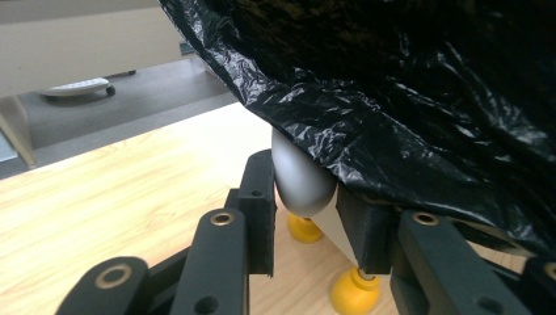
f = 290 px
range to the pale rounded handle seen at x=298, y=183 (cm) ... 8.9
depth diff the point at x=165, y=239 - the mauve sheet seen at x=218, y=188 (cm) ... Not found
line length the point at x=99, y=154 to the point at x=310, y=263 (cm) ... 33.2
